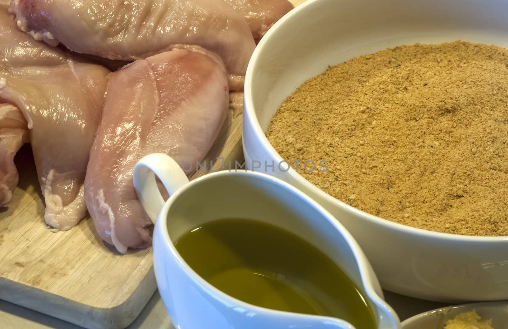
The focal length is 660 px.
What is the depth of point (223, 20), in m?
0.533
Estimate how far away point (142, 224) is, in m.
0.452
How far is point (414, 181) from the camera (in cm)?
43.4
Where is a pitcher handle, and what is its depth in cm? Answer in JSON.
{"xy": [150, 184], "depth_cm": 42.5}
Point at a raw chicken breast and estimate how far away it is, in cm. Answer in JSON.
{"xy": [150, 126], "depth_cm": 47.9}
